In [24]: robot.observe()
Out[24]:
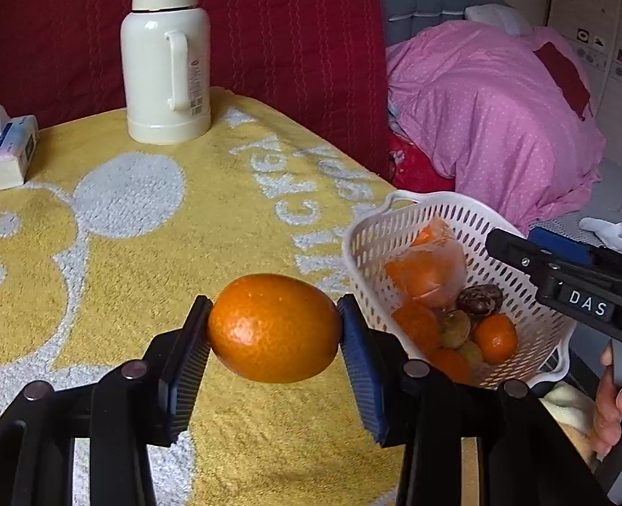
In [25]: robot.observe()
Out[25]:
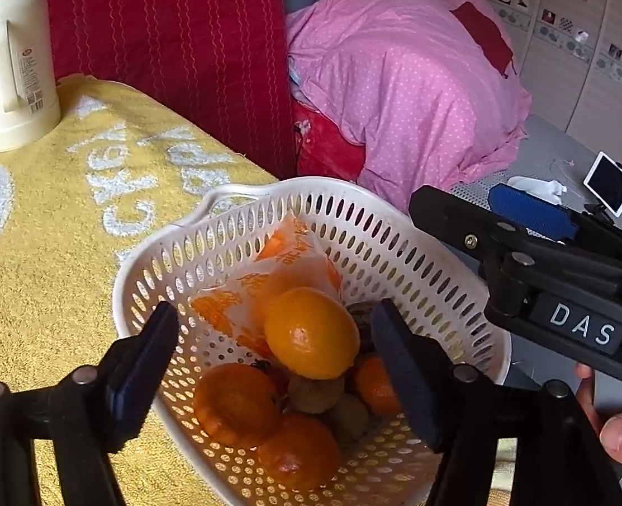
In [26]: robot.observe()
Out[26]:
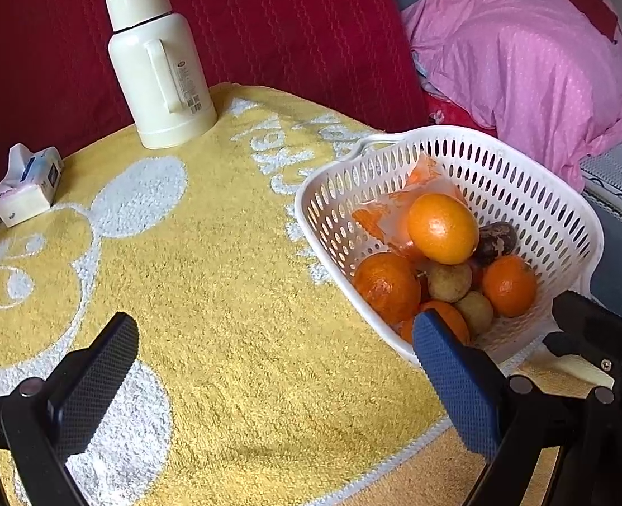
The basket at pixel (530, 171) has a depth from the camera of 0.204 metres.
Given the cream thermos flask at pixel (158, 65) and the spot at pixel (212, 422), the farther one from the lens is the cream thermos flask at pixel (158, 65).
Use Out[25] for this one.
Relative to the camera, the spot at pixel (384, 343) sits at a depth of 0.104 metres.
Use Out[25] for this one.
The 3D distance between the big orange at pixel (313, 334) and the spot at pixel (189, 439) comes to 0.065 metres.
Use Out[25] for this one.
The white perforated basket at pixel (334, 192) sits 0.217 metres from the camera.
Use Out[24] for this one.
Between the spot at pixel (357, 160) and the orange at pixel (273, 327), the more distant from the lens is the spot at pixel (357, 160).
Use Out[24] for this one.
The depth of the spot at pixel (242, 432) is 0.194 metres.
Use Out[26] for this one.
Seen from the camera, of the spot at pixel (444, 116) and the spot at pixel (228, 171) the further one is the spot at pixel (444, 116).
